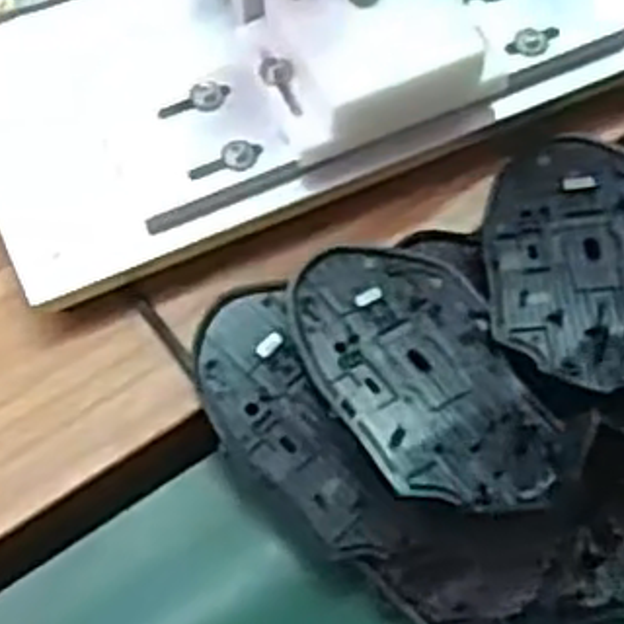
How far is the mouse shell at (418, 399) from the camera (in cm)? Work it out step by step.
Endpoints: (335, 248), (517, 513)
Actual size ≈ 11.1 cm
Size in pixels = √((517 - 335)² + (513 - 248)²) = 321 px
Focal length ≈ 1220 px
Depth = focal length × actual size / size in pixels = 1220 × 11.1 / 321 = 42.2 cm
